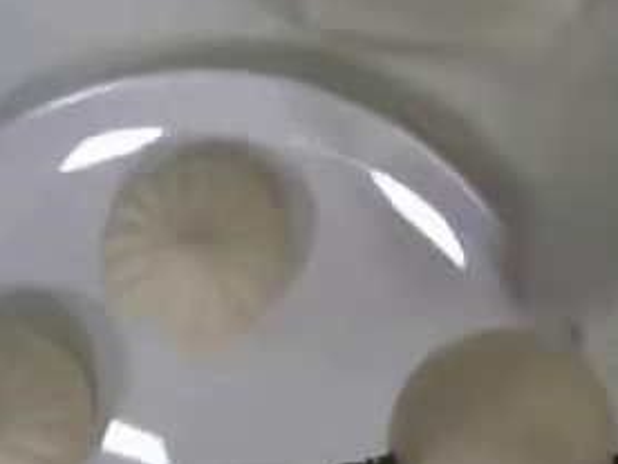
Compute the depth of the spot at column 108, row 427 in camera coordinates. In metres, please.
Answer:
0.366 metres, roughly.
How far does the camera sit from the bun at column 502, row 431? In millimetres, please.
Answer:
Estimated at 214 millimetres.
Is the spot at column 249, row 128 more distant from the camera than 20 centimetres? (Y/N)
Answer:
Y
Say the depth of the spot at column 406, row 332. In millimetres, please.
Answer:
Somewhere near 362 millimetres.
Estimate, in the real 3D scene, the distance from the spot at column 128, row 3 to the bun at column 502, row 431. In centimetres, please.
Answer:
Approximately 27.5 centimetres.
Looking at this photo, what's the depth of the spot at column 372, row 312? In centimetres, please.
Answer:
The camera is 36.4 centimetres from the spot at column 372, row 312.
